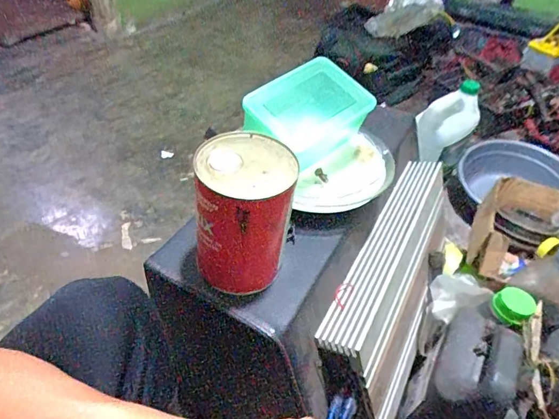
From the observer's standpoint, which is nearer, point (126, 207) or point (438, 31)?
point (126, 207)

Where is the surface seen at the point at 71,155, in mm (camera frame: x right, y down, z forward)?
(-656, -170, 1227)

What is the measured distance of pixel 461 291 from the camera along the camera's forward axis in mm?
657

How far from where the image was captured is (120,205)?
1.053 meters

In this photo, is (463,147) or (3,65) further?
(3,65)

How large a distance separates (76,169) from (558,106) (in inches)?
60.52

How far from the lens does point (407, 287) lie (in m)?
0.602

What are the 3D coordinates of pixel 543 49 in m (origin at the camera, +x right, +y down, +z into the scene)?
(0.886, -0.541, 1.464)

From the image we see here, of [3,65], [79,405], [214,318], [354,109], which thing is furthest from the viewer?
[3,65]

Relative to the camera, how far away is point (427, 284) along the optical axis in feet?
2.198

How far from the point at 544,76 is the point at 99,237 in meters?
1.509

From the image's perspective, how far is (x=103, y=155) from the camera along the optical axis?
1.261 m

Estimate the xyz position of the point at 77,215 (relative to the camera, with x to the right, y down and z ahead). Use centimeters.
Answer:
(-52.3, 1.6, 100.9)

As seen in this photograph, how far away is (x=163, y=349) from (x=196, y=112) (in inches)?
42.99

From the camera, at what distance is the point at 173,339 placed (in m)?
0.415

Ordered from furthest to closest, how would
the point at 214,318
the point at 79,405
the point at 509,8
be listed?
the point at 509,8 > the point at 214,318 > the point at 79,405

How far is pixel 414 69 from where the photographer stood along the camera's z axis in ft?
4.957

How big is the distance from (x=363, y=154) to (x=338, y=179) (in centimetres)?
6.8

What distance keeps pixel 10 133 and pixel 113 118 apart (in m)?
0.333

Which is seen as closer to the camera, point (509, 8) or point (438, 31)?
point (438, 31)

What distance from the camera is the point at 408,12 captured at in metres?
1.484

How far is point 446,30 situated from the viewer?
5.148 feet

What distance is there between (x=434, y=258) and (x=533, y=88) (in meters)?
1.073
